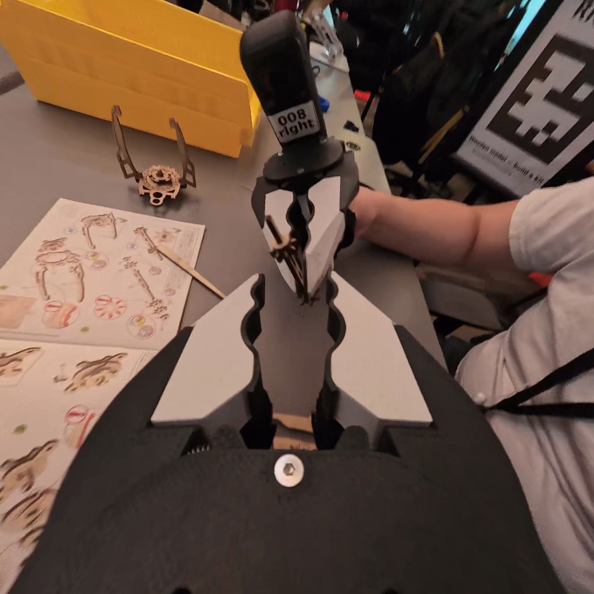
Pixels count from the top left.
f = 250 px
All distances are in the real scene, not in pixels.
I want to know how far the spot at [367, 78] is from the spot at [407, 58].

24.8 centimeters

I want to know how far the spot at [121, 243] is from the spot at [581, 92].

76.6 centimeters

I want to know how far the spot at [342, 197] is from the spot at [507, 310].

185.5 centimeters

From the camera, how far is the spot at [121, 243]?

24.8 centimeters

How far away from the viewer does the spot at [581, 92] sit?

43.9 centimeters

I'd like the distance from the camera to the spot at [256, 501].

4.6 centimeters

what depth is the spot at [342, 197] at

18.4 centimeters

How far into the scene is the spot at [507, 310], counting from the camera?

153.5 centimeters

